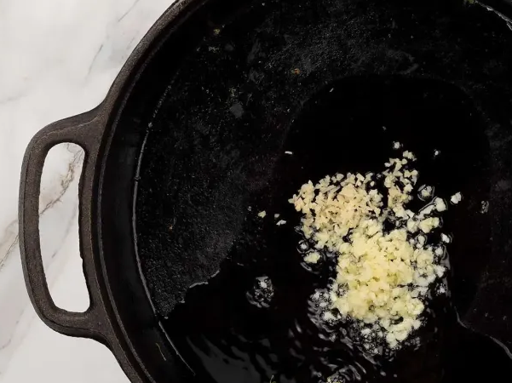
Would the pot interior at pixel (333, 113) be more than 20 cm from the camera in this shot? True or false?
true
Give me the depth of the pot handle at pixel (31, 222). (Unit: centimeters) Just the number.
41.3
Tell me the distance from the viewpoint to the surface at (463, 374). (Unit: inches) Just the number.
18.4
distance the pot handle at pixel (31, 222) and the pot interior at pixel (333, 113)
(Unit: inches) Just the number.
6.1
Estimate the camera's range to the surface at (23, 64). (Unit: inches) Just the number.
20.4
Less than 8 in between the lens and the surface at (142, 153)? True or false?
false
